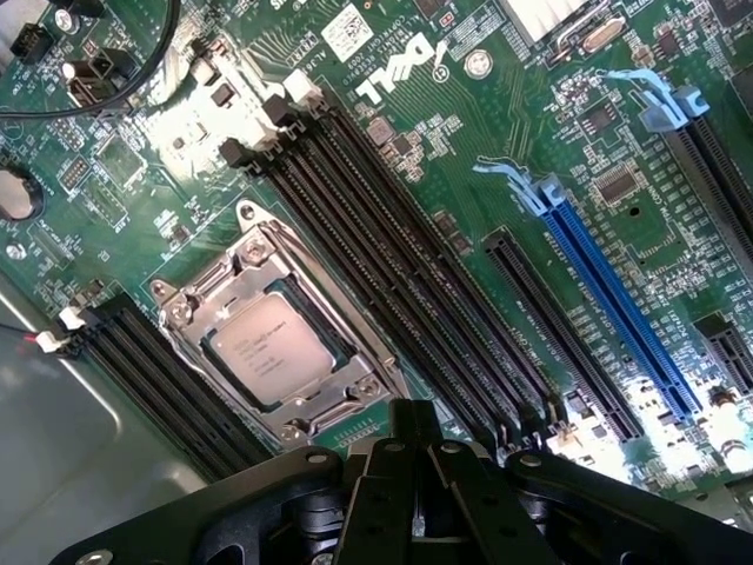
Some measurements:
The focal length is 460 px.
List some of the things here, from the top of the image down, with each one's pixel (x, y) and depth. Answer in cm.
1. green motherboard: [465, 105], 14.5 cm
2. silver CPU processor: [264, 324], 18.2 cm

